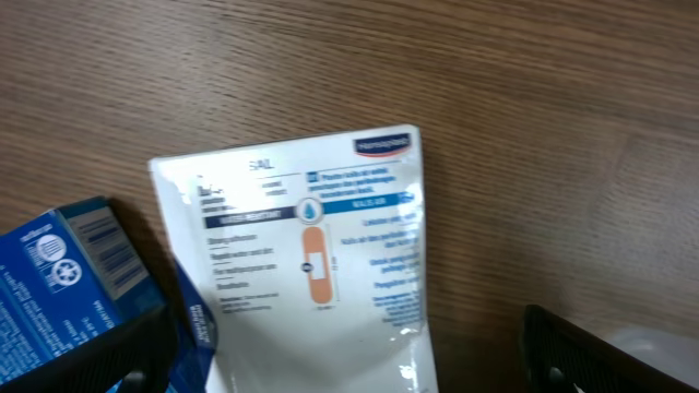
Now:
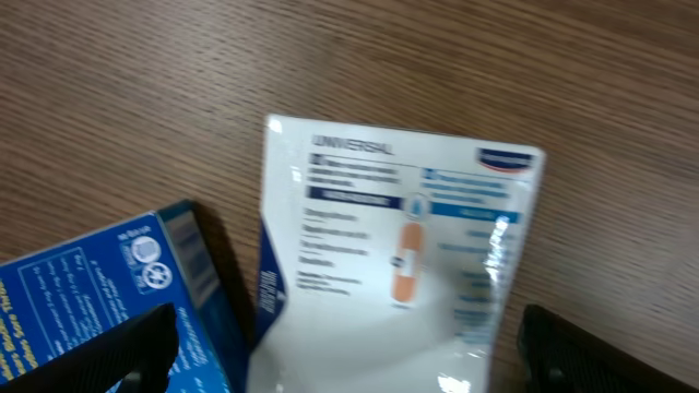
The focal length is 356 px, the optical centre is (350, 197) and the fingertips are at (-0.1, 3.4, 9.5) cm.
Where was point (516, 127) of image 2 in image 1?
[418, 82]
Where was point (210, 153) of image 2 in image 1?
[120, 148]
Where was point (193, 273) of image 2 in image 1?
[109, 266]
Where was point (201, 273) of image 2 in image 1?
[121, 266]
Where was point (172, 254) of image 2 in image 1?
[78, 249]
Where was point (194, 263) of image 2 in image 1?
[111, 257]
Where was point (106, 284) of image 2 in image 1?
[17, 288]
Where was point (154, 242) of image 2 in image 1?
[58, 239]
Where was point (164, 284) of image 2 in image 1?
[75, 280]
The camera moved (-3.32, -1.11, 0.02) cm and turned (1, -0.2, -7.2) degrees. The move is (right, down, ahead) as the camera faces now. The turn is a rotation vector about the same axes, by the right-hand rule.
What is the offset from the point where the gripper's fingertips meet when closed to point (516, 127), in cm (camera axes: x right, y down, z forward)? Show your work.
Match in image 1: (418, 82)
Lens distortion: small
Without the rotation = (418, 82) rotated by (-1, 0.2, 7.2) degrees = (432, 98)
Disparity in x = 432 - 516 = -84 px
Pixels from centre = 432 - 350 = 82 px
Depth = (focal length · move right - pixels from centre · move ahead) / disparity = (356 · (-3.32) - 82 · 0.02) / (-84) = (-1181.92 - 1.64) / (-84) = -1183.56 / (-84) = 14.1 cm
Right of the camera = (x - centre x) · depth / focal length = (516 - 350) · 14.1 / 356 = 6.6 cm
Down from the camera = (y - centre y) · depth / focal length = (127 - 197) · 14.1 / 356 = -2.8 cm
Offset = (right, down, depth) - fingertips = (6.6, -2.8, 14.1) - (-0.1, 3.4, 9.5) = (6.7, -6.2, 4.6) cm
Is that point where the fingertips would close? no
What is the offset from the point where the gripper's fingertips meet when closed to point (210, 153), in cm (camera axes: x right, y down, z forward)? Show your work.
Match in image 1: (120, 148)
Lens distortion: small
Without the rotation = (120, 148) rotated by (-1, 0.2, 7.2) degrees = (130, 126)
Disparity in x = 130 - 210 = -80 px
Pixels from centre = 130 - 350 = -220 px
Depth = (focal length · move right - pixels from centre · move ahead) / disparity = (356 · (-3.32) - (-220) · 0.02) / (-80) = (-1181.92 - (-4.4)) / (-80) = -1177.52 / (-80) = 14.7 cm
Right of the camera = (x - centre x) · depth / focal length = (210 - 350) · 14.7 / 356 = -5.8 cm
Down from the camera = (y - centre y) · depth / focal length = (153 - 197) · 14.7 / 356 = -1.8 cm
Offset = (right, down, depth) - fingertips = (-5.8, -1.8, 14.7) - (-0.1, 3.4, 9.5) = (-5.7, -5.2, 5.2) cm
Is that point where the fingertips would close? no
